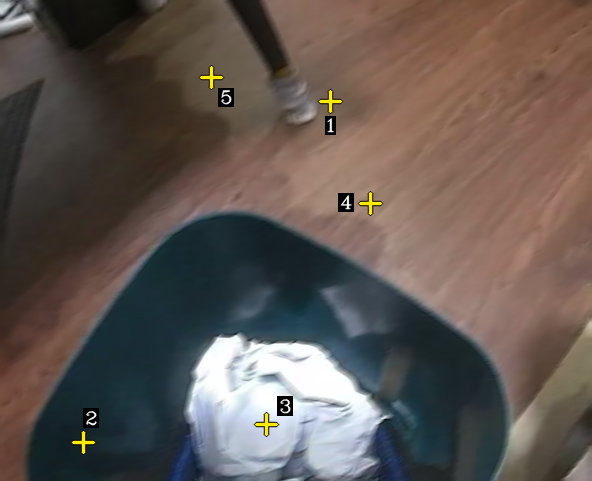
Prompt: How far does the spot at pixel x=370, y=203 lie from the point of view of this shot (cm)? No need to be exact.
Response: 58

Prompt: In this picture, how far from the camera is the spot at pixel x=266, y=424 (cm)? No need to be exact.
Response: 10

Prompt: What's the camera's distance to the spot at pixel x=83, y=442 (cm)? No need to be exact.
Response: 25

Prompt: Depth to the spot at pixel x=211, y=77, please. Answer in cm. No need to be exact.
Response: 74

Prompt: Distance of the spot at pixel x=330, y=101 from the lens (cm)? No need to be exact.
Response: 68

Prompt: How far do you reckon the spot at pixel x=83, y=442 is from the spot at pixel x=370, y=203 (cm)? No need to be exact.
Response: 45

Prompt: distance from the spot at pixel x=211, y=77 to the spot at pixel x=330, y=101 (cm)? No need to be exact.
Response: 22

